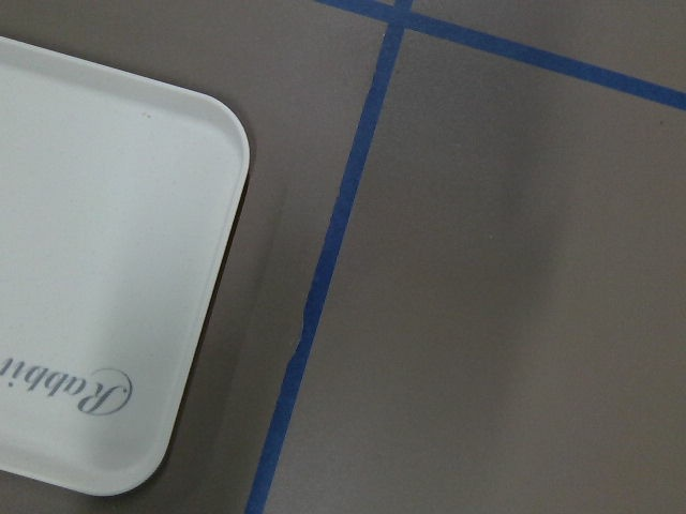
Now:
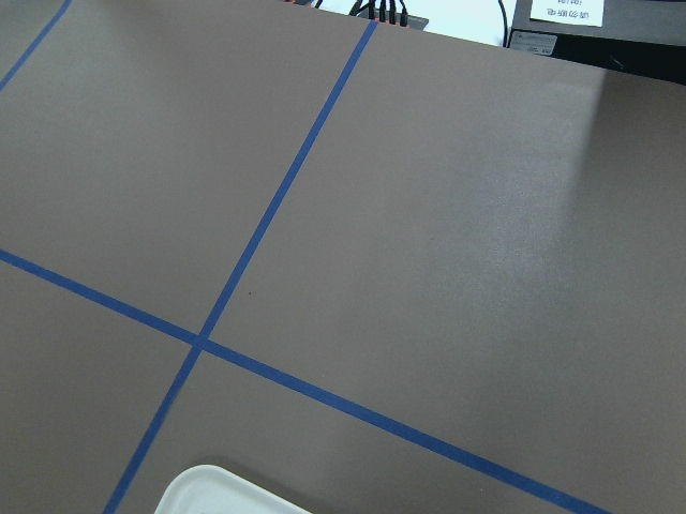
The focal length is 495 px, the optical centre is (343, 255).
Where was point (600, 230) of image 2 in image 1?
out of view
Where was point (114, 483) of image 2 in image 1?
out of view
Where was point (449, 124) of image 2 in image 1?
out of view
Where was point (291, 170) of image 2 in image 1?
out of view
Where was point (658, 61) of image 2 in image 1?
out of view
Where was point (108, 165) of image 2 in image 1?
out of view
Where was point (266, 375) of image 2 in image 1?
out of view
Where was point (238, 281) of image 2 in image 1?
out of view
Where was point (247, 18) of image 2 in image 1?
out of view
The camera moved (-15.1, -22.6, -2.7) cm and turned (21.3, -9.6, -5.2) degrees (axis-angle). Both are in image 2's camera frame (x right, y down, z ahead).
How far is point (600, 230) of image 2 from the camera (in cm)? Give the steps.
In image 1: out of view, so can't triangulate
Depth ≈ 43.1 cm
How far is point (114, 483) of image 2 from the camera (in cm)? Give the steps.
In image 1: out of view, so can't triangulate
Depth ≈ 40.0 cm
